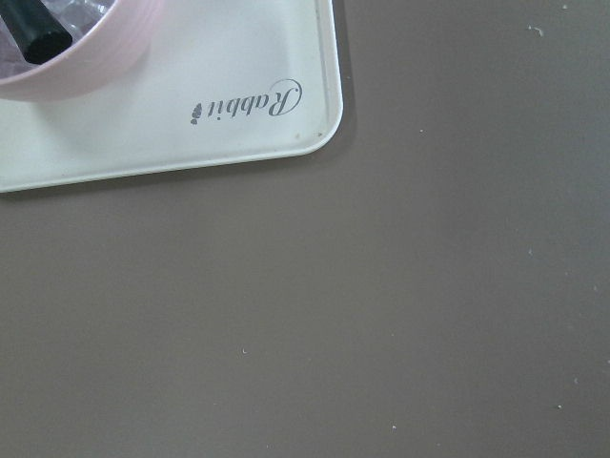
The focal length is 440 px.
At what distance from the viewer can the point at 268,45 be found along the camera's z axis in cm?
33.9

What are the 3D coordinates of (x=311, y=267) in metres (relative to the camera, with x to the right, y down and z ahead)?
(0.004, 0.026, 0.318)

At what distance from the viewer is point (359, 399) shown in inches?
11.93

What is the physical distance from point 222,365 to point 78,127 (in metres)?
0.216

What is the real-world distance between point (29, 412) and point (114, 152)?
205mm

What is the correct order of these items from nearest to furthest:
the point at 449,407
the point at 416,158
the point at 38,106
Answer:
the point at 449,407 < the point at 416,158 < the point at 38,106

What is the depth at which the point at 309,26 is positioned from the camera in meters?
0.337

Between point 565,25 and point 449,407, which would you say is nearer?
point 449,407

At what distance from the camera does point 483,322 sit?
0.300m

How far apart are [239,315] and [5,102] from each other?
0.843ft

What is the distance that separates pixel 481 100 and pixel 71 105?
0.313m

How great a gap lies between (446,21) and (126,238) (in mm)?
290

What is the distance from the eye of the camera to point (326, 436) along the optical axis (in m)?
0.302

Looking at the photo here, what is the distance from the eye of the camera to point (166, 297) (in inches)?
12.90

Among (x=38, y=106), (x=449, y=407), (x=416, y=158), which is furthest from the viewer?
(x=38, y=106)

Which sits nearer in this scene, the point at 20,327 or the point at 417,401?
the point at 417,401

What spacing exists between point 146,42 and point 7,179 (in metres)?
0.153

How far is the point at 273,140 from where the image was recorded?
32.9 centimetres

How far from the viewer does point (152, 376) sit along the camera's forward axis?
32.1cm

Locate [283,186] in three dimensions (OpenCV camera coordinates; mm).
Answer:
(-16, -33, 328)

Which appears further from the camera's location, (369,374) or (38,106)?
(38,106)

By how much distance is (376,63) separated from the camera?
0.332 meters

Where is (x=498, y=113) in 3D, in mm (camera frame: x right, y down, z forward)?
(139, -85, 317)
